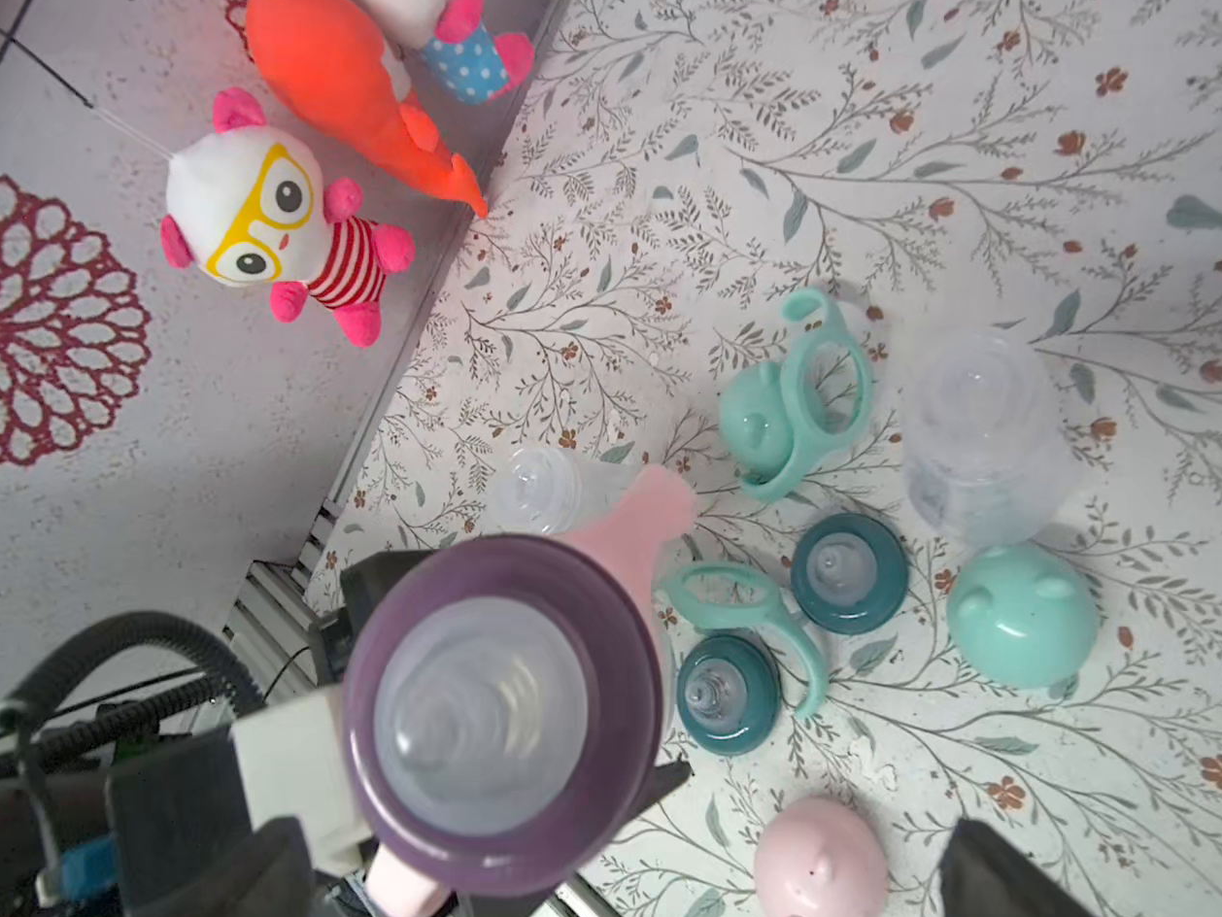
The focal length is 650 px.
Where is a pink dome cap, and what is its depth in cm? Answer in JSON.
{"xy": [820, 873], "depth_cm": 32.2}
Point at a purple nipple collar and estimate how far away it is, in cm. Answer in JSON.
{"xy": [499, 717], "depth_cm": 11.3}
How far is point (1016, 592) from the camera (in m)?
0.310
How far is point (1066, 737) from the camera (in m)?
0.330
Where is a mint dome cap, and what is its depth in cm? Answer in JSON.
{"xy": [1018, 616], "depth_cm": 30.8}
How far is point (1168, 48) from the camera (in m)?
0.382
